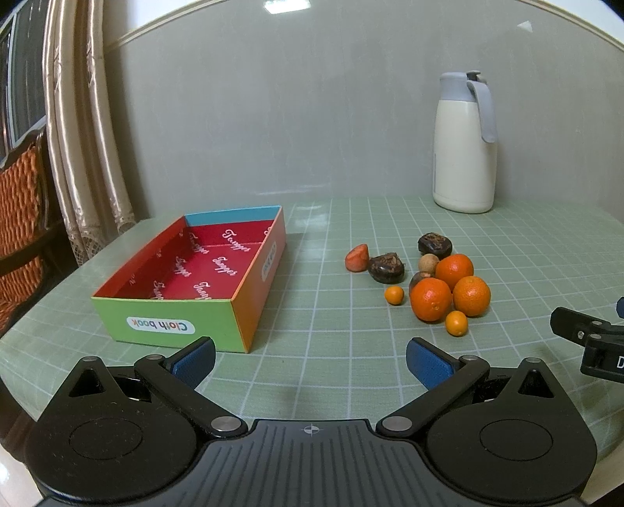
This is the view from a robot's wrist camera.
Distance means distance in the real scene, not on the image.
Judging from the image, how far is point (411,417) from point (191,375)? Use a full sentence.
The estimated distance from point (191,375) to point (411,417) is 8.4 cm.
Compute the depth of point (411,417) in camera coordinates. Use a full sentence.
The depth of point (411,417) is 6.2 cm.
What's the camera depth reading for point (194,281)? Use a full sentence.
Along the camera's viewing axis, point (194,281) is 36.5 cm out.
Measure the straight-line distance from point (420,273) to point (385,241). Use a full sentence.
Point (420,273) and point (385,241) are 14.2 cm apart.
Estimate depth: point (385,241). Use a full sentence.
The range from the camera to point (385,241) is 42.2 cm.
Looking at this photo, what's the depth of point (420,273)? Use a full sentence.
The picture puts point (420,273) at a depth of 28.8 cm.
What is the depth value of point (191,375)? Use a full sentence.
The camera sees point (191,375) at a depth of 10.4 cm.
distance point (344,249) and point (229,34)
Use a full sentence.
The distance from point (344,249) to point (229,34) is 57.4 cm.
